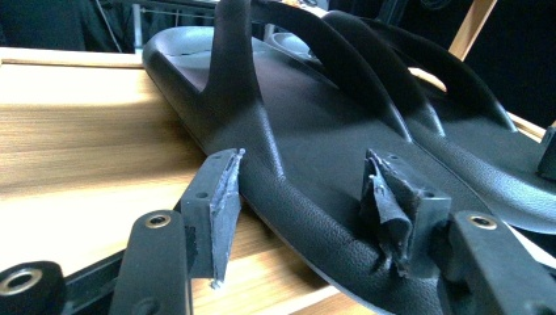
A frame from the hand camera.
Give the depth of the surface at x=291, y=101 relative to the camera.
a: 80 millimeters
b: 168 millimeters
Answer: b: 168 millimeters
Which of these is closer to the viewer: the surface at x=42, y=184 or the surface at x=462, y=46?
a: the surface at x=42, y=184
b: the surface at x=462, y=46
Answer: a: the surface at x=42, y=184
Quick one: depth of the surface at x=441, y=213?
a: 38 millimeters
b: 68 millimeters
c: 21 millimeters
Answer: b: 68 millimeters
